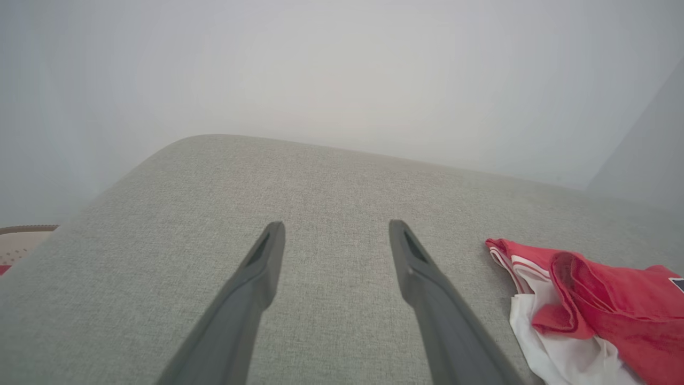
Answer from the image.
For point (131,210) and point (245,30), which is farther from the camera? point (245,30)
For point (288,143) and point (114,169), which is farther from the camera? point (114,169)
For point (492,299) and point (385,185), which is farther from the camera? point (385,185)
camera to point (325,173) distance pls around 37.7 centimeters
